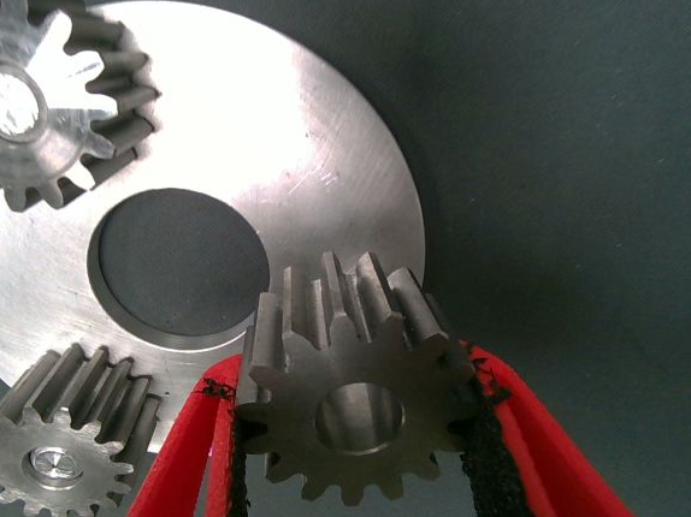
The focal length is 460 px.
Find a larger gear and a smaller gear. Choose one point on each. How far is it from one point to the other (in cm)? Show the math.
Larger gear: at (347, 364), depth ≈ 7.4 cm
Smaller gear: at (63, 440), depth ≈ 11.9 cm
Gap in the image plane ≈ 7.7 cm
Depth gap = 11.9 - 7.4 = 4.5 cm
Total distance = √(gap in the image plane² + depth gap²) = √(7.7² + 4.5²) = 8.9 cm
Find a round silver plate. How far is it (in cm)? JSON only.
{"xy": [264, 131], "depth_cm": 11.6}
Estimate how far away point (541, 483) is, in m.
0.065
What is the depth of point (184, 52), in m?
0.109
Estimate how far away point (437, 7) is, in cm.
11.3
